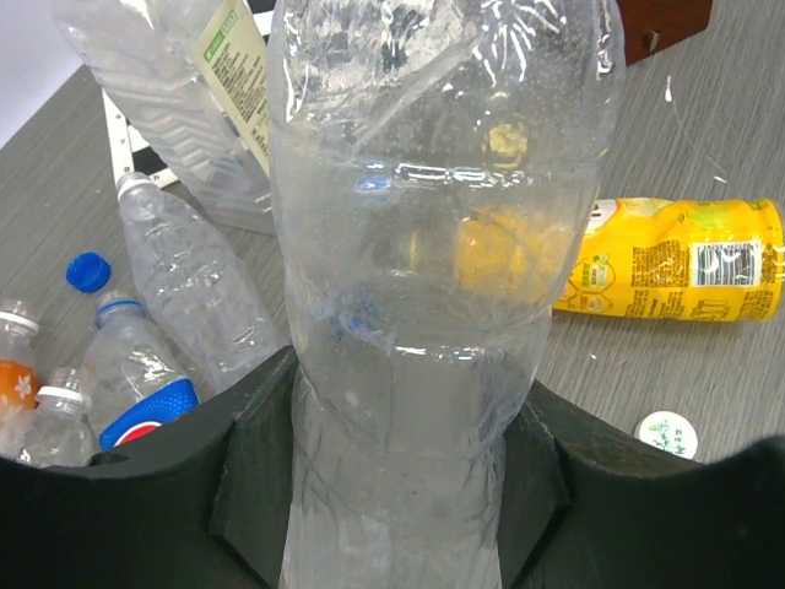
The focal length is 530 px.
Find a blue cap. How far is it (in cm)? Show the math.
Pixel: (87, 275)
Edges: (74, 286), (103, 257)
Apparent size = √((103 - 74)² + (286 - 257)²) = 41 px
Actual size ≈ 3.0 cm
Depth = focal length · actual size / apparent size = 530 · 3.0 / 41 = 38.8 cm
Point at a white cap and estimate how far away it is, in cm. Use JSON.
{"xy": [665, 430], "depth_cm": 28.5}
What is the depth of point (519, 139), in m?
0.073
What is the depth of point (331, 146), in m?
0.076
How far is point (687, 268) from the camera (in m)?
0.273
